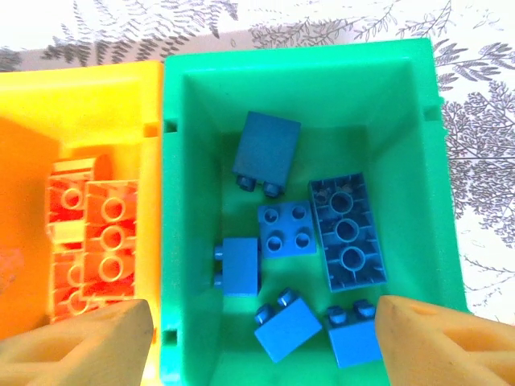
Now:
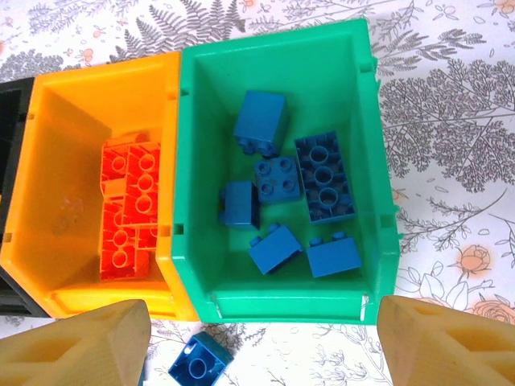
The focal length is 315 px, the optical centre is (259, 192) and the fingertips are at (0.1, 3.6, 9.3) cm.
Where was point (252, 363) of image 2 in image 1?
out of view
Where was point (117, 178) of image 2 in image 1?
[70, 219]
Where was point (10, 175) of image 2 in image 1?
out of view
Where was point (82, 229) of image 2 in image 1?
[22, 289]
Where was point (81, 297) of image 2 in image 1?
out of view
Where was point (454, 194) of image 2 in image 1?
[491, 250]
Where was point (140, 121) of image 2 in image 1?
[99, 134]
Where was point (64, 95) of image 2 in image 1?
out of view
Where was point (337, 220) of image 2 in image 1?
[363, 288]
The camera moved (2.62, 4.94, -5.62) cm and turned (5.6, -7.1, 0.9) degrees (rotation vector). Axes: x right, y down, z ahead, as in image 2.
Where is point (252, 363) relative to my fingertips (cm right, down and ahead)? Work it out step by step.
Same point in image 1: out of view, so can't triangulate
Depth ≈ 22.7 cm
Right of the camera = (x - centre x) × depth / focal length = (252 - 259) × 22.7 / 315 = -0.5 cm
Down from the camera = (y - centre y) × depth / focal length = (363 - 192) × 22.7 / 315 = 12.3 cm
From the fingertips = (right, down, depth) - fingertips = (-0.5, 12.3, 22.7) - (0.1, 3.6, 9.3) = (-0.6, 8.7, 13.4) cm
Would the fingertips close on that exact spot? no
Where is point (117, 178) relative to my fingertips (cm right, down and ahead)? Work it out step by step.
Same point in image 1: (70, 219)
Lens distortion: small
Corrected for the turn = (70, 219) rotated by (-5.6, 7.1, -0.9) degrees = (118, 250)
Disparity in y = 250 - 178 = 72 px
Pixels from centre = 250 - 192 = 58 px
Depth = (focal length × move down - pixels from centre × move ahead) / disparity = (315 × 4.94 - 58 × (-5.62)) / 72 = (1556.1 - (-325.96)) / 72 = 1882.06 / 72 = 26.1 cm
Right of the camera ≈ -12.0 cm
Down from the camera ≈ -1.2 cm
From the fingertips = (right, down, depth) - fingertips = (-12.0, -1.2, 26.1) - (0.1, 3.6, 9.3) = (-12.1, -4.8, 16.8) cm
Would the fingertips close on that exact spot? no
